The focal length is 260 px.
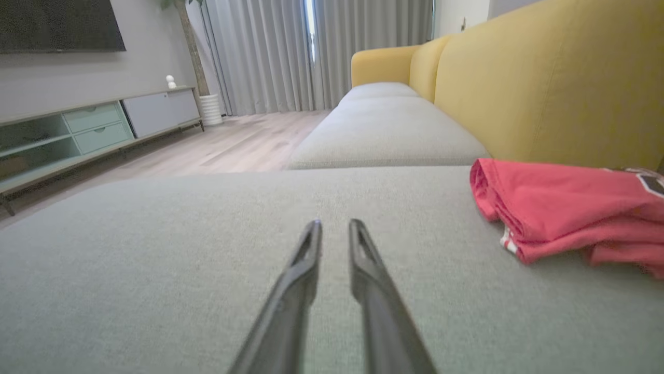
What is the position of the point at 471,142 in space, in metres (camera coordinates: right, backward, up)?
(0.365, -0.666, 0.172)

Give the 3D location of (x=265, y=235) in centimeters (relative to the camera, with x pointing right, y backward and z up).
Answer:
(-7.7, -29.5, -3.2)

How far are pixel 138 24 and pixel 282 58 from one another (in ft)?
5.343

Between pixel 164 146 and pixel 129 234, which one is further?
pixel 164 146

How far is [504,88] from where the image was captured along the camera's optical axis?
24.73 inches

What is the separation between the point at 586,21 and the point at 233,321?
0.722 meters

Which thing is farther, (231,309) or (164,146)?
(164,146)

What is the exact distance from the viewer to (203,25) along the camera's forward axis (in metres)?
3.371

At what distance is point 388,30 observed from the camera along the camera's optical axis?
10.131ft

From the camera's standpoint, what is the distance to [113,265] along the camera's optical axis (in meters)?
0.276

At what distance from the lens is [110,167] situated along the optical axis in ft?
6.500

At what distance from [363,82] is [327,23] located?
3.986ft

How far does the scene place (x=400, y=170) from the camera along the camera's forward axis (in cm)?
46.5

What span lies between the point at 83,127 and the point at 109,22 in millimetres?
1118

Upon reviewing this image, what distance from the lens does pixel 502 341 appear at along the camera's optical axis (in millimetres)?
176

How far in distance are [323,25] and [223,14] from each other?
134.2 cm

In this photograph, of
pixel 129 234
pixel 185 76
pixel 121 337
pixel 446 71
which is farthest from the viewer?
pixel 185 76

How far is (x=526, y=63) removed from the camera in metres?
0.536

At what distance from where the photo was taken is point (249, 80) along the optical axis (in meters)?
3.636

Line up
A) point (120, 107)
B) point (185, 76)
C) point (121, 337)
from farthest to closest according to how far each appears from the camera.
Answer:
1. point (185, 76)
2. point (120, 107)
3. point (121, 337)

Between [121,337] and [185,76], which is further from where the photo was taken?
[185,76]

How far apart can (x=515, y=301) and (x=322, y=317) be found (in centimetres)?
15.4

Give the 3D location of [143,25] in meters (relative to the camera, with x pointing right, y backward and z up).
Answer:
(-1.910, -2.475, 1.837)
